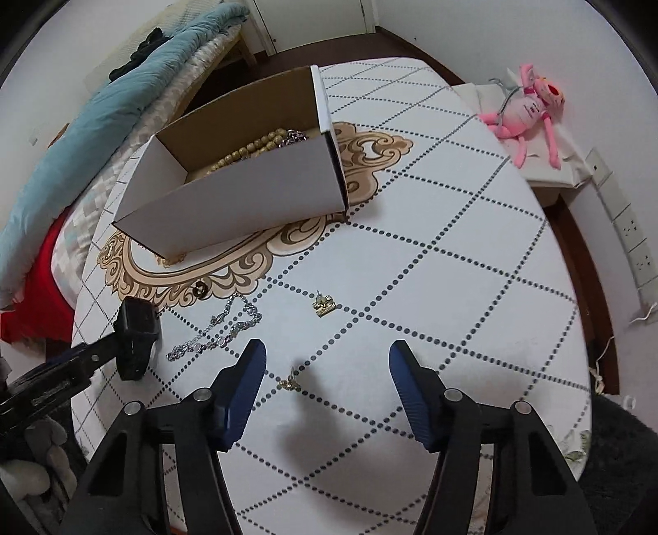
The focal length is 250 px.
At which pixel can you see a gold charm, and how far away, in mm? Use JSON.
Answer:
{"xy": [325, 307], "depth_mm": 153}

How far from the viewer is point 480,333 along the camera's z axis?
0.127 m

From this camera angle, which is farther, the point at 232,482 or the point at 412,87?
the point at 412,87

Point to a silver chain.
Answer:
(217, 333)

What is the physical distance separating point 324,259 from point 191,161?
19.6 centimetres

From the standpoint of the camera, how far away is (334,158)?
12.9 cm

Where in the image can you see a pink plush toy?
(530, 107)

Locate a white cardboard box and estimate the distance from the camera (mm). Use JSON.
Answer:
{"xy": [246, 205], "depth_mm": 155}

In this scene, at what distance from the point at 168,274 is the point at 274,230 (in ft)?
0.354

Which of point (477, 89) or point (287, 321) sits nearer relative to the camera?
point (287, 321)

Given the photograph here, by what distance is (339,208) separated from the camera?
0.561ft

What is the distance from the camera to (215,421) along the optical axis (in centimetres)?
6.3

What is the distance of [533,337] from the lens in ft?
0.379

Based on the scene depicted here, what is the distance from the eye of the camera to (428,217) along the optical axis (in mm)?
160

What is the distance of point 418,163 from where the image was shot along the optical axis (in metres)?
0.178

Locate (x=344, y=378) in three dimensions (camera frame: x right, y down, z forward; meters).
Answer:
(0.010, 0.056, 0.136)

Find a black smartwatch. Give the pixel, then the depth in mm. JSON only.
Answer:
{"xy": [135, 333], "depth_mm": 150}

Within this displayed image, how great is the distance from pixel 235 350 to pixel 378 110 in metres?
0.253

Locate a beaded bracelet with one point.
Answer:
(251, 148)

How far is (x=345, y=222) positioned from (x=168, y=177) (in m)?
0.190

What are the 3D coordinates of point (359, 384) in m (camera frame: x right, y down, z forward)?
(0.018, 0.058, 0.133)

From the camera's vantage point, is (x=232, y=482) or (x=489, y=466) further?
(x=232, y=482)

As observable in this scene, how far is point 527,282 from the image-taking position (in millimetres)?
128
